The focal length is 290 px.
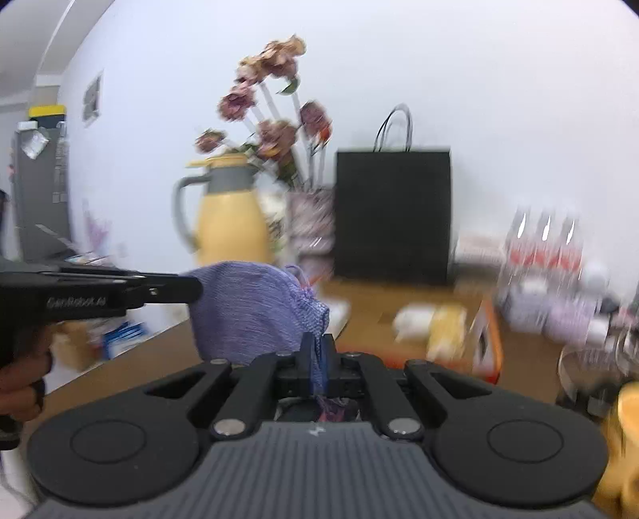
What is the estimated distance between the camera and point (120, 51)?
107.1cm

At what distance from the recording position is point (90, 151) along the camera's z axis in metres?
1.415

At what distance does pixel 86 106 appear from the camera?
54.41 inches

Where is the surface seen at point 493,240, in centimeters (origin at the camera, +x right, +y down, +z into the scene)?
(35.9, -5.1, 53.9)

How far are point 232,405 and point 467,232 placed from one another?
65.4 centimetres

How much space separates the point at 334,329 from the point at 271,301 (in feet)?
1.047

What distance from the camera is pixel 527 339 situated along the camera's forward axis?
1.411 feet

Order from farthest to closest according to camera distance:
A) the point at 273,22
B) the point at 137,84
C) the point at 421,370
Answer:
the point at 137,84, the point at 273,22, the point at 421,370

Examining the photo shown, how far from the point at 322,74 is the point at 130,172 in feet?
3.517

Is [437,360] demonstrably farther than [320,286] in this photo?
No

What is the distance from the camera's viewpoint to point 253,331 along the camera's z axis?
190mm

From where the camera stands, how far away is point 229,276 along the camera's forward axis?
0.198 meters

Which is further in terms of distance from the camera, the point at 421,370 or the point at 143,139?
the point at 143,139

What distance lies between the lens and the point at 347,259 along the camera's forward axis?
2.123ft

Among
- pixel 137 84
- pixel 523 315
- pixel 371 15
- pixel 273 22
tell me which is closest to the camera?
pixel 523 315

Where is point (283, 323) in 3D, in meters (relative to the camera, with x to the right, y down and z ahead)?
(-0.021, 0.034, 0.176)

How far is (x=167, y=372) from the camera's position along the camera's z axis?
0.395 metres

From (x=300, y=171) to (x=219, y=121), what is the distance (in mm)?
431

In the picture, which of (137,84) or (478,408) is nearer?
(478,408)

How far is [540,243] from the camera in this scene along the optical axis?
1.642 feet

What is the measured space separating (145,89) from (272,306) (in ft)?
4.565

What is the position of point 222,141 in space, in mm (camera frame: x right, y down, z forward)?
(-243, -316, 684)

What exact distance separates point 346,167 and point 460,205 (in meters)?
0.263
